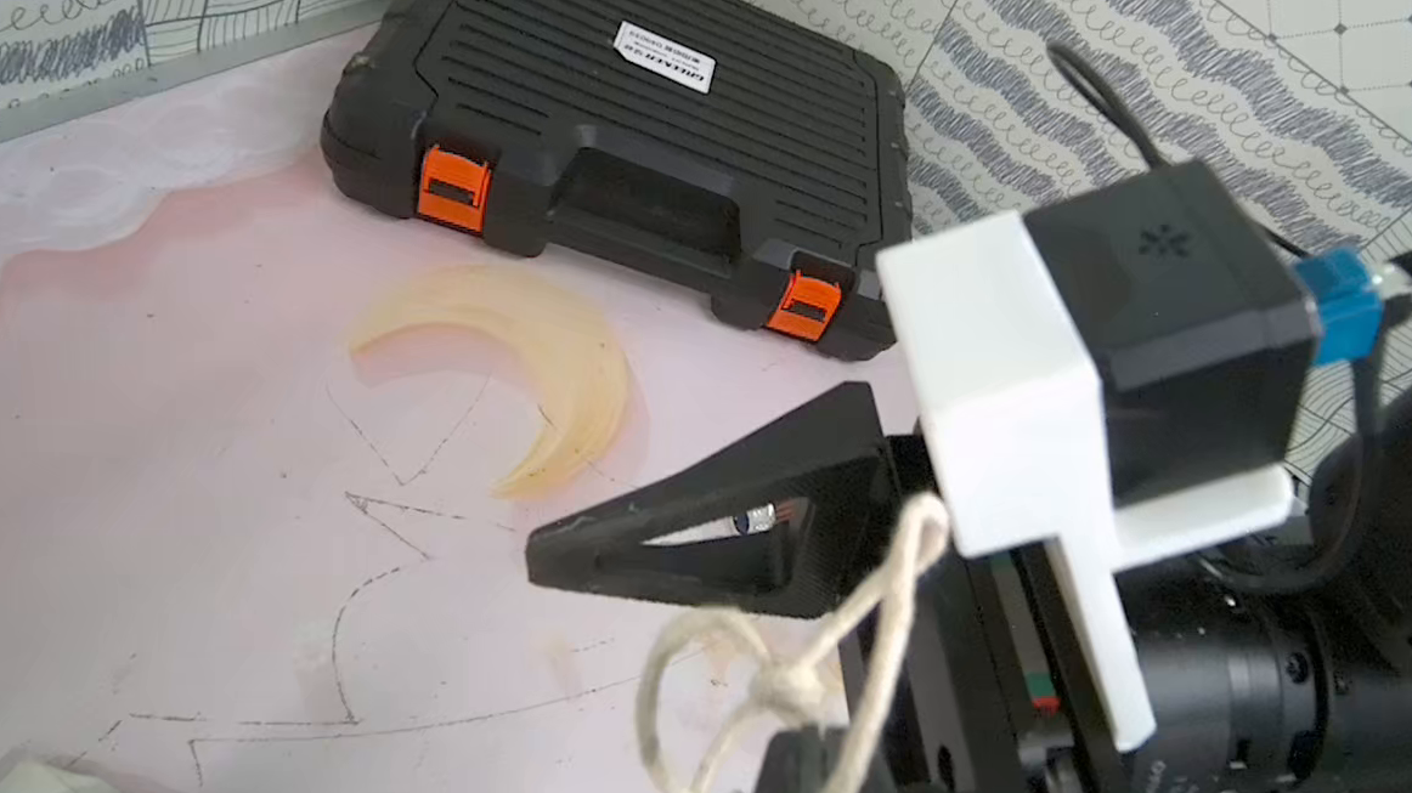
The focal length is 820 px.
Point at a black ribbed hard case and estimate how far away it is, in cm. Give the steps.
Position in the image: (658, 109)
Edges: (374, 33), (910, 204)
Size in the image = sqrt((910 - 374)^2 + (204 - 33)^2) = 563 px
Physical size ≈ 35.9 cm
Depth = focal length * physical size / size in the image = 820 * 35.9 / 563 = 52.3 cm
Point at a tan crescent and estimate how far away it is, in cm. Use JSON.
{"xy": [542, 370], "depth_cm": 48.7}
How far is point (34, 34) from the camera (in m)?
0.452
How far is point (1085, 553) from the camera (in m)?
0.109
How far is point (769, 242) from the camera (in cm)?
52.1
